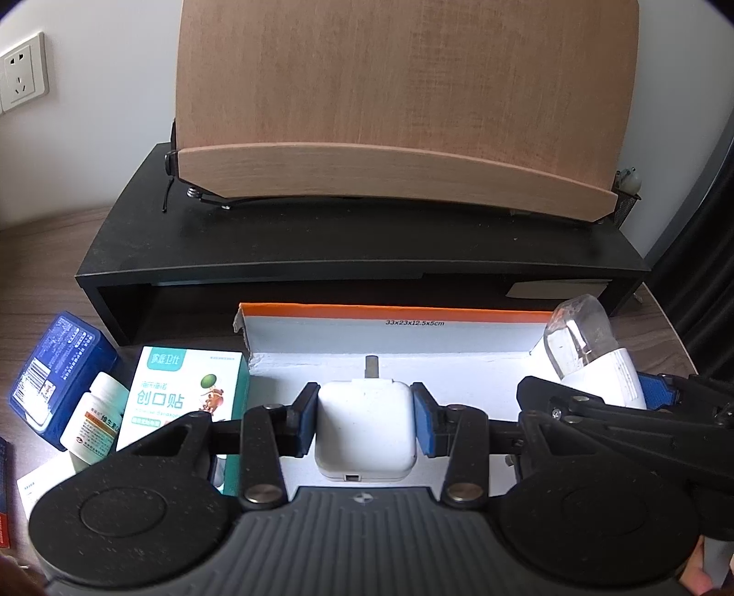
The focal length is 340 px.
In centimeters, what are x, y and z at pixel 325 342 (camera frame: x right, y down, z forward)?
(-2.6, 2.0, 22.5)

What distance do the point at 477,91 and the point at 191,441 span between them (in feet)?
0.862

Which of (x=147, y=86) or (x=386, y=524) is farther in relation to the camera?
(x=147, y=86)

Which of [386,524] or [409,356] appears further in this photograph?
[409,356]

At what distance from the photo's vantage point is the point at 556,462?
0.213 feet

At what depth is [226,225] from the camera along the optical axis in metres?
0.200

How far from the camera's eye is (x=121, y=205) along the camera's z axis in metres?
0.201

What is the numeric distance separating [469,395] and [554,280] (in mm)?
147

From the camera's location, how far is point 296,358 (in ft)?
0.749

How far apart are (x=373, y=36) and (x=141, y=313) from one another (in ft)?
0.864

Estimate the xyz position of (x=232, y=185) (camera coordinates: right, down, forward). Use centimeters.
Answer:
(-8.5, -8.2, 19.8)

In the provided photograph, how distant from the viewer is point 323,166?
20.5 centimetres

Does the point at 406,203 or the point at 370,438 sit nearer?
the point at 370,438

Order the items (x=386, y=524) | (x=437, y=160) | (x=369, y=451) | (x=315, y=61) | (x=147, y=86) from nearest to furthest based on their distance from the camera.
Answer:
(x=386, y=524) < (x=369, y=451) < (x=315, y=61) < (x=437, y=160) < (x=147, y=86)

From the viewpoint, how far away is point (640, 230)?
54.2cm

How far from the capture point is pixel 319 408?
12.7 cm

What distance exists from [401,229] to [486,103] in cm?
12.1

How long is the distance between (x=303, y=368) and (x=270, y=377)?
0.074 ft

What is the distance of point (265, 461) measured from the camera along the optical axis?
0.235 ft

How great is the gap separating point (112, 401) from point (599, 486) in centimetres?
23.1

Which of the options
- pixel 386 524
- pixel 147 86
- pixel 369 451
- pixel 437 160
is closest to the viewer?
pixel 386 524

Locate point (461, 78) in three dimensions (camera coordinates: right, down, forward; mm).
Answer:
(68, -166, 193)

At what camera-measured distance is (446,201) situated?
0.237 meters
